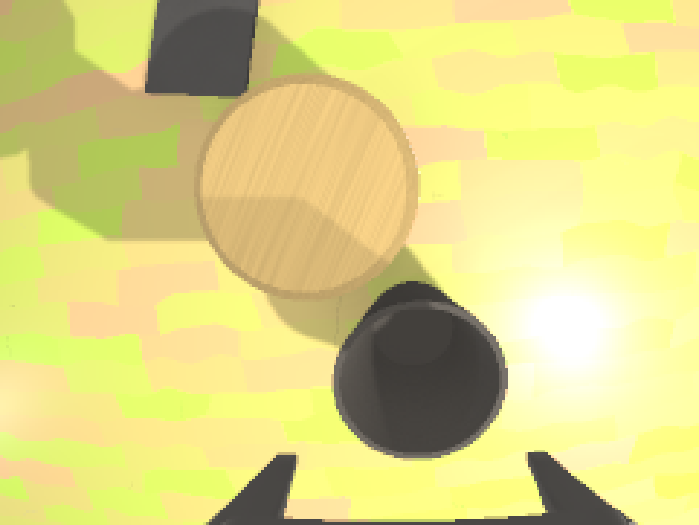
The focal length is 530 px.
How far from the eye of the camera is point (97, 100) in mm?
274

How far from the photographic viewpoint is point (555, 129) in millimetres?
259

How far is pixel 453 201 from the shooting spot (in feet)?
0.886

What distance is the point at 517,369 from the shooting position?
28.4 centimetres

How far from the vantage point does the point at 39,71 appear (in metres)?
0.273

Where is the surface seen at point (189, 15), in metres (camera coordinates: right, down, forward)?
(-0.087, -0.131, 0.256)

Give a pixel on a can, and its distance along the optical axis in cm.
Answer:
[305, 187], 16.4 cm

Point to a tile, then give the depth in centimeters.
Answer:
[201,42], 25.8 centimeters

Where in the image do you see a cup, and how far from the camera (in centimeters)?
(419, 375), 27.3 centimeters

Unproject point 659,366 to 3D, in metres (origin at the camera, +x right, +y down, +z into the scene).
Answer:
(0.186, 0.064, 0.278)

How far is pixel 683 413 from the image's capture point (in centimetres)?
28.2

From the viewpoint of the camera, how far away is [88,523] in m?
0.332

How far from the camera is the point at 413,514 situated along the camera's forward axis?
307 millimetres
